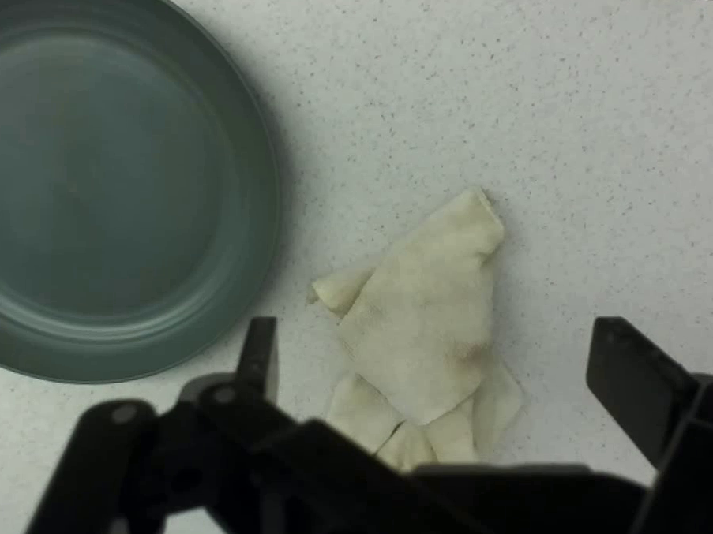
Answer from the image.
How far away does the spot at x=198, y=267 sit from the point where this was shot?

Around 37.5 cm.

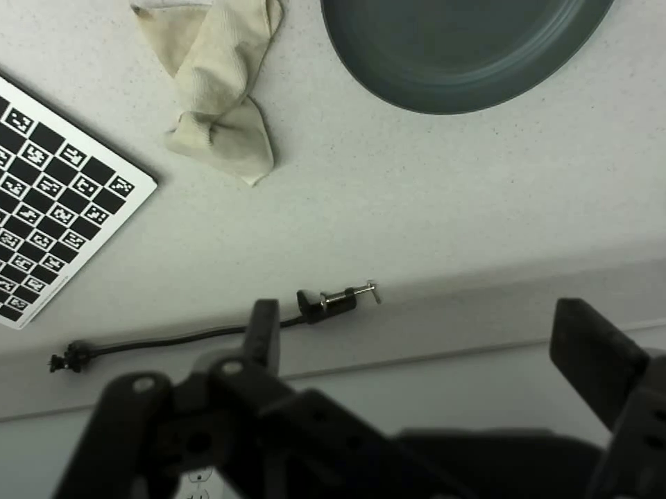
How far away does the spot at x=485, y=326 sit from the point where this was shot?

Around 74.5 cm.

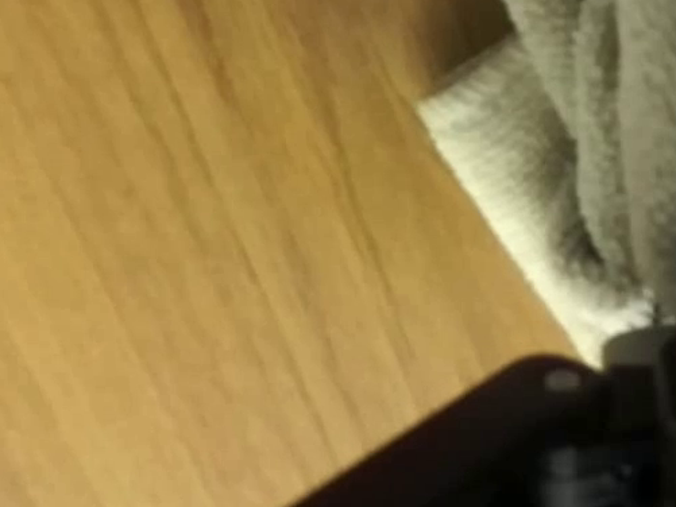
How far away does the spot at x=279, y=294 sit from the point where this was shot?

Around 19.1 cm.

